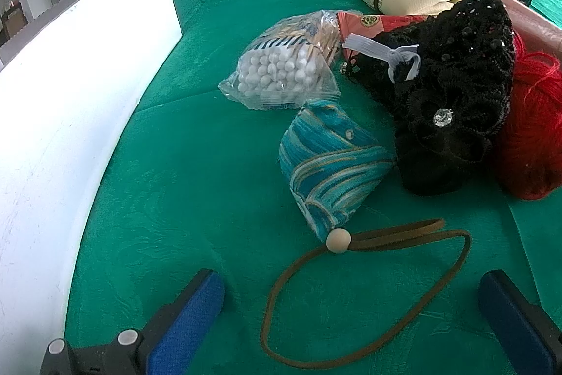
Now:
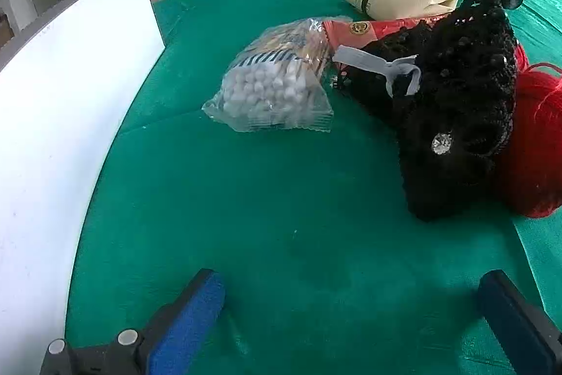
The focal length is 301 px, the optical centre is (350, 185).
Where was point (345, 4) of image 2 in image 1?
[357, 0]
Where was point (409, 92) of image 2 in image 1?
[409, 77]
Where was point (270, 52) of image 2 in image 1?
[283, 38]
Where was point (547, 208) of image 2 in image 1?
[539, 189]
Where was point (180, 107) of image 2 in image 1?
[196, 88]
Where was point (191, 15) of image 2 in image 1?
[208, 6]
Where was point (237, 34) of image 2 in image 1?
[253, 25]
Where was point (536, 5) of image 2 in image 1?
[545, 7]
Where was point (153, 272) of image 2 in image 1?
[162, 235]
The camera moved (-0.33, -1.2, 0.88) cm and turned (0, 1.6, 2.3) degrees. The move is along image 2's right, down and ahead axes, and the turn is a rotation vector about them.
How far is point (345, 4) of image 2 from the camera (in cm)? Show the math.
Same point in image 1: (357, 0)
Lens distortion: too large to triangulate
Depth by eye ≈ 27.6 cm
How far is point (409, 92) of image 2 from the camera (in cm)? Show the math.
Same point in image 1: (409, 77)
Lens distortion: too large to triangulate
Depth by eye ≈ 12.4 cm
